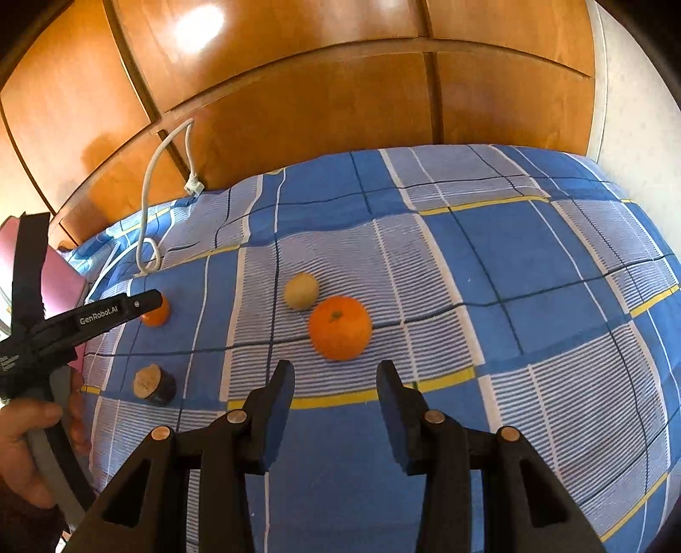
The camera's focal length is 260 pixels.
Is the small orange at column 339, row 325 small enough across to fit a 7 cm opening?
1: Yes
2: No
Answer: 1
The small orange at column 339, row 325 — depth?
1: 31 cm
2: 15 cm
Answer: 2
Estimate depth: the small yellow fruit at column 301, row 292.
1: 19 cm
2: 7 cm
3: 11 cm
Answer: 1
